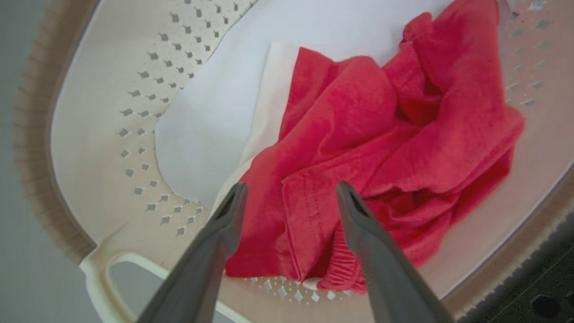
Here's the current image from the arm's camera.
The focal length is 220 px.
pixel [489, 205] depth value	13.0 cm
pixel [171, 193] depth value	17.7 cm
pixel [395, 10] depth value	16.8 cm
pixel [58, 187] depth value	10.7 cm
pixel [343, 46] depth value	18.2 cm
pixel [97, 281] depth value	10.3 cm
